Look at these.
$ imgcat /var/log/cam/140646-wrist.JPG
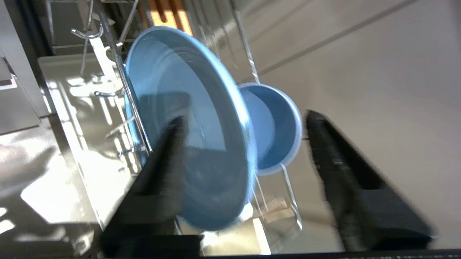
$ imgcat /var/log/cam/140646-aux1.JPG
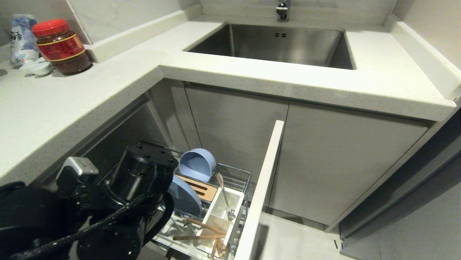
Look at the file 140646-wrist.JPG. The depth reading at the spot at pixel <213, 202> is 9.4 inches.
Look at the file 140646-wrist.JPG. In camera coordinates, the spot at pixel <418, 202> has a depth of 11.8 inches.
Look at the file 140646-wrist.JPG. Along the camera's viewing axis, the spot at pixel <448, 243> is 11.4 inches out.
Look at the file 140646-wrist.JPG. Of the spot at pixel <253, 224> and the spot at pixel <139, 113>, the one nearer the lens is the spot at pixel <139, 113>.
